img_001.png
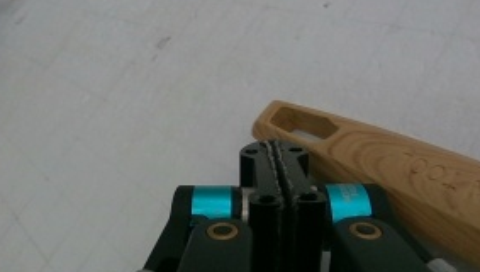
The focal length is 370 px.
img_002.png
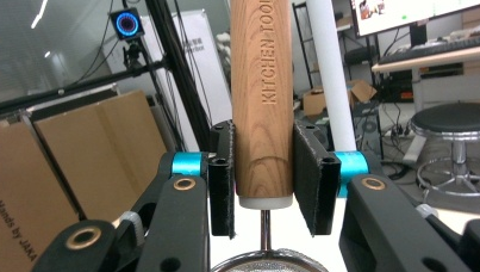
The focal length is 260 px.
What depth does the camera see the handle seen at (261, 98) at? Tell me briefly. It's roughly 9.0 cm from the lens.
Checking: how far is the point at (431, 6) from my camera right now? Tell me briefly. I'd say 126.4 cm.
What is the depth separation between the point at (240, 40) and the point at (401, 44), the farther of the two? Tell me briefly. That's about 147.0 cm.
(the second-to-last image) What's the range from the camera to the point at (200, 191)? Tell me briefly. Close to 8.5 cm.
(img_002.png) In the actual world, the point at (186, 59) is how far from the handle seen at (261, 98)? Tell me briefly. Approximately 141.1 cm.
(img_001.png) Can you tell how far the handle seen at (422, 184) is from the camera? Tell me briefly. Close to 7.9 cm.
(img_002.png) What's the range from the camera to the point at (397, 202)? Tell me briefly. About 5.9 cm.
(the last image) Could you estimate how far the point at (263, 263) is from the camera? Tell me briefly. About 8.4 cm from the camera.
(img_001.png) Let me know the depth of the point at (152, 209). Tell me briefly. About 13.8 cm from the camera.
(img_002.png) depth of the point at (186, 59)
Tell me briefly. About 140.9 cm from the camera.
